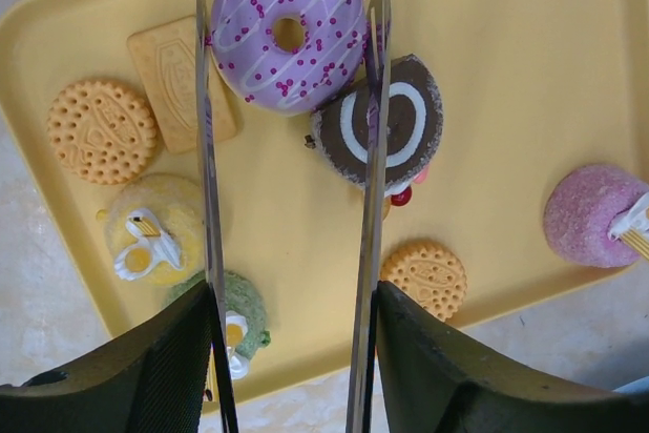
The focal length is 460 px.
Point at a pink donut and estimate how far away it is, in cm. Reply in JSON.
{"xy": [281, 80], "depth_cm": 19.0}
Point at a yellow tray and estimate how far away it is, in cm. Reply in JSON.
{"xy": [536, 48], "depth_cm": 22.9}
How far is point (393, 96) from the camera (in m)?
0.194
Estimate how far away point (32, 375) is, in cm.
24.9
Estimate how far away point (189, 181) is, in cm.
22.4
